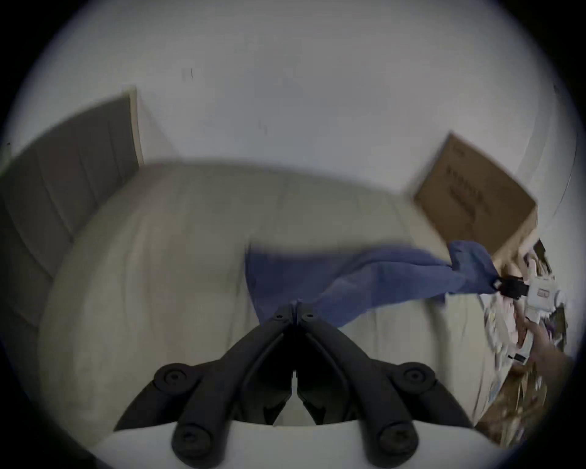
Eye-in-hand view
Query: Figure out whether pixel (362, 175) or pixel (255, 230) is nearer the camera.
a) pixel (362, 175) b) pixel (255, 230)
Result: b) pixel (255, 230)
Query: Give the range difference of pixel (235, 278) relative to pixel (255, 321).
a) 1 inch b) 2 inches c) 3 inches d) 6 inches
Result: b) 2 inches
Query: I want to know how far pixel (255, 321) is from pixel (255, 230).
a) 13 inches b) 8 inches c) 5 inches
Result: b) 8 inches
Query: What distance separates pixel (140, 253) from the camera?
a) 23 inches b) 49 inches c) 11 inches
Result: c) 11 inches
